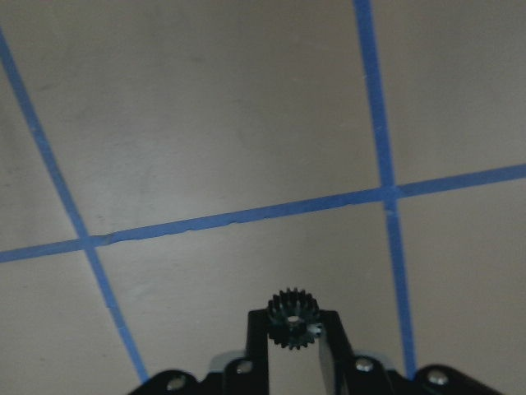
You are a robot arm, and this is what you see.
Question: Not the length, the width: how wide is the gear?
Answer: approximately 1.9 centimetres

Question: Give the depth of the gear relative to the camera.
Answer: approximately 14.7 centimetres

